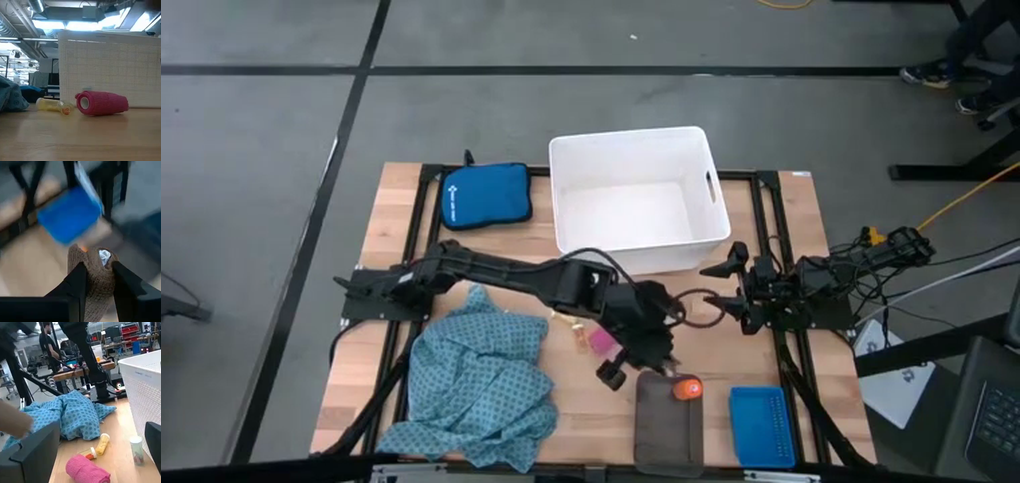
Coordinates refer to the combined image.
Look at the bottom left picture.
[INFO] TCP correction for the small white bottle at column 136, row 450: 8.8 centimeters to the right, 16.0 centimeters down
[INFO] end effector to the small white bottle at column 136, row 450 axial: 18.5 centimeters
